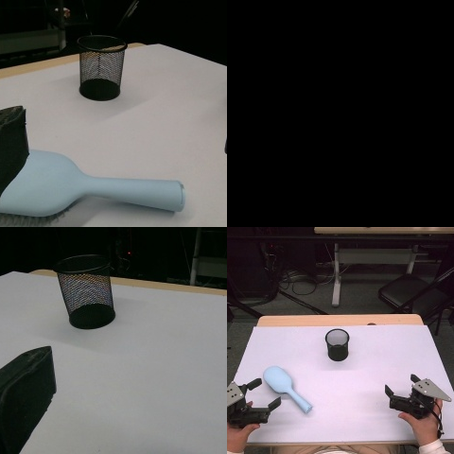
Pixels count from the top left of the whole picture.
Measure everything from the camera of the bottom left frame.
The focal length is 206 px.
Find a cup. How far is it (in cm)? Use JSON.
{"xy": [87, 290], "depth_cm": 30.4}
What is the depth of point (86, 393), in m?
0.234
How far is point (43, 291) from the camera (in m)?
0.482
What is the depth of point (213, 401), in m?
0.217
